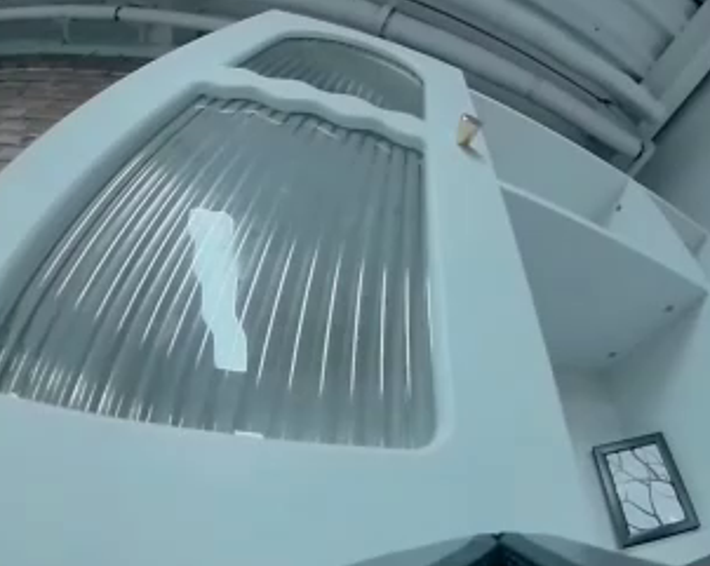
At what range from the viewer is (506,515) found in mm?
97

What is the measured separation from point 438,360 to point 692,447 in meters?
0.47

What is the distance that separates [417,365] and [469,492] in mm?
58

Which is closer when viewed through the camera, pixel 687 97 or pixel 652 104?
pixel 652 104

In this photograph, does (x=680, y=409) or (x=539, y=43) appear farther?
(x=539, y=43)

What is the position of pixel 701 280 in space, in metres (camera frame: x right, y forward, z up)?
(0.507, 0.372, 0.035)

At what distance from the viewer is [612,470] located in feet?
1.13

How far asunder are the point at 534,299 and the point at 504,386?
1.061ft

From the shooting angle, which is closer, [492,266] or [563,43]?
[492,266]

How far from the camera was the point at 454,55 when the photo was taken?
101.7cm

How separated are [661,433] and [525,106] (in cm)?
114.4

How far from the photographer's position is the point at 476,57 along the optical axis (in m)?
1.01

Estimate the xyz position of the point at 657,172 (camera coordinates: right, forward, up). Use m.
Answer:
(1.223, 1.171, 0.563)

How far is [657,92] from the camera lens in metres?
1.11

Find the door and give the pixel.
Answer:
(208, 313)

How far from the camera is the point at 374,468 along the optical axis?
0.11 m

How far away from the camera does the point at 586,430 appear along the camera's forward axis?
0.41 metres

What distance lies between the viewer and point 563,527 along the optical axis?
0.09 metres
